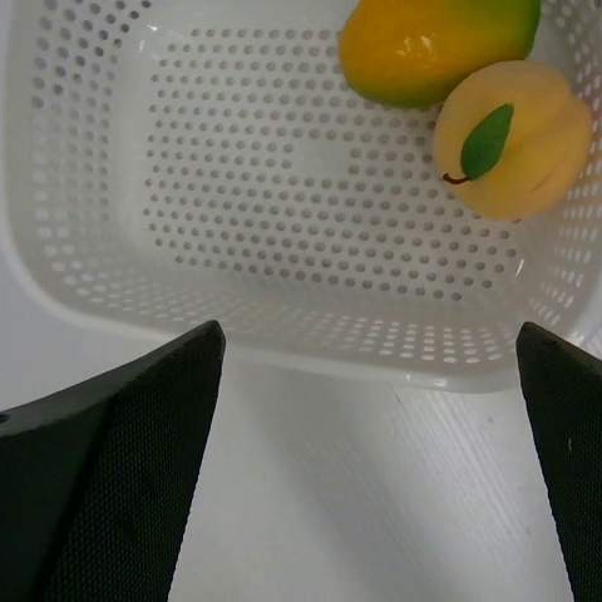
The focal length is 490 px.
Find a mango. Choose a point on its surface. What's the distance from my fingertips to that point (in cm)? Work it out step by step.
Where the fingertips would meet: pixel (365, 359), depth: about 14.9 cm
Mango: pixel (434, 44), depth: about 24.8 cm
Ahead = object depth - fingertip depth = 24.8 - 14.9 = 9.9 cm
Right of the fingertips: about 3.4 cm
Down from the fingertips: about -14.9 cm
Distance = sqrt(ahead^2 + right^2 + down^2) = sqrt(9.9^2 + 3.4^2 + (-14.9)^2) = 18.2 cm
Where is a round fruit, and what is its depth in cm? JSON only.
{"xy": [527, 144], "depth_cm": 22.6}
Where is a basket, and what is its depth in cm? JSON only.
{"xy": [276, 215], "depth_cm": 33.6}
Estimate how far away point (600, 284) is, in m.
0.22
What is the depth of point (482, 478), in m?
0.32
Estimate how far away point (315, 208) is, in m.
0.33
